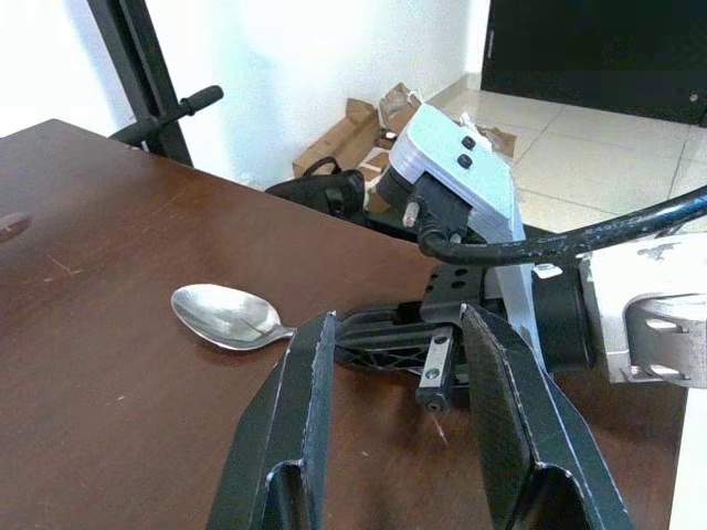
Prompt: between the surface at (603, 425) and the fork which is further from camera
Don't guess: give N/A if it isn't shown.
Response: N/A

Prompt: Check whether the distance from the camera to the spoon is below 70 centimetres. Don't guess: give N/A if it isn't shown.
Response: yes

